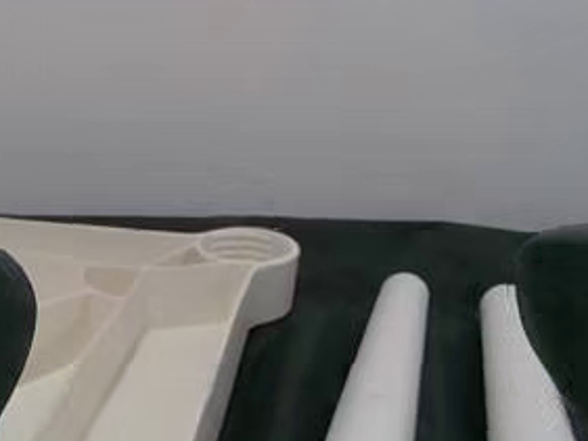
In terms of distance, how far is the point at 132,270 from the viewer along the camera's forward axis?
0.442 meters

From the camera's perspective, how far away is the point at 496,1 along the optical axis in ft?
1.783

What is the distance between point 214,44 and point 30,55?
5.08 inches

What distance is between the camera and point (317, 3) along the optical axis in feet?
1.797

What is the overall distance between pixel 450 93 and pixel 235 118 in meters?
0.141

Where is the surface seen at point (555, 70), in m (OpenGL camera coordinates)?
(0.165, 0.096, -0.553)

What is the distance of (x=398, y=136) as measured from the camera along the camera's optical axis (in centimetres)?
56.6

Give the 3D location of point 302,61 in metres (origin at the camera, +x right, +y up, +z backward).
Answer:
(0.005, 0.105, -0.557)

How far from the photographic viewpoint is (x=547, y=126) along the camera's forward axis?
0.562 meters

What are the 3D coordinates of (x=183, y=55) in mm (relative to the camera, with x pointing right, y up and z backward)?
(-74, 111, -560)

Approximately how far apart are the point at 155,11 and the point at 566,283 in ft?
1.624

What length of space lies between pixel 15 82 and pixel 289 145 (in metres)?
0.196

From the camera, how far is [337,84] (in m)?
0.560

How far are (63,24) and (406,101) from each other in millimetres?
236

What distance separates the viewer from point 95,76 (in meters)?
0.568

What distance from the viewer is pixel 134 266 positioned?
1.460 feet

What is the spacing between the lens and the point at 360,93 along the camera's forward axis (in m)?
0.561
